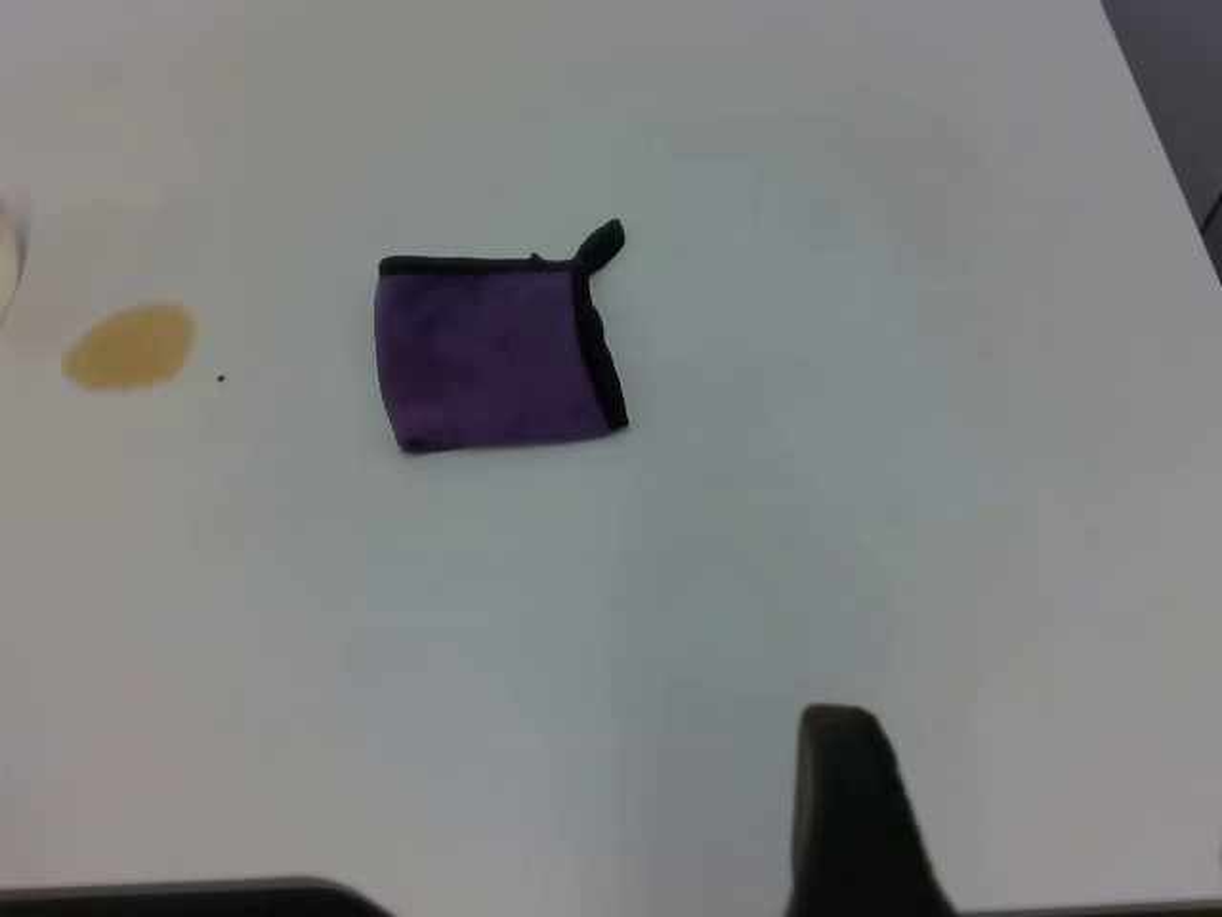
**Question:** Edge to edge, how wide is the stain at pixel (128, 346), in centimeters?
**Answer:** 6.5 centimeters.

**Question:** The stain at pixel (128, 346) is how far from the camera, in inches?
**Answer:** 23.4 inches.

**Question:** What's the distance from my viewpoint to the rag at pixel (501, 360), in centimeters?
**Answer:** 57.9 centimeters.

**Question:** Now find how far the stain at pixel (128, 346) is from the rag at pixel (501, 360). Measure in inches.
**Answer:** 7.5 inches.

